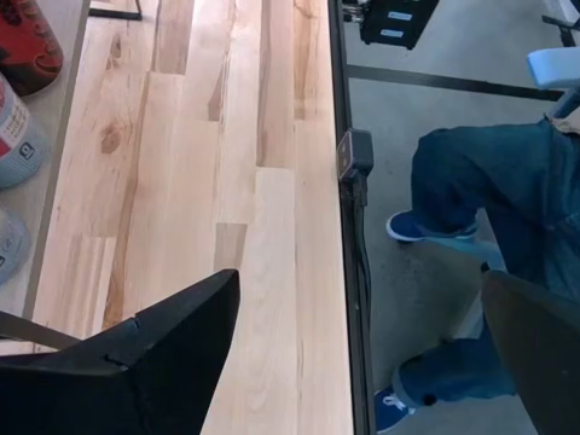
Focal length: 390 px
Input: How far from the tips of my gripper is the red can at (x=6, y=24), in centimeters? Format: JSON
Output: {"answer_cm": 25.7}
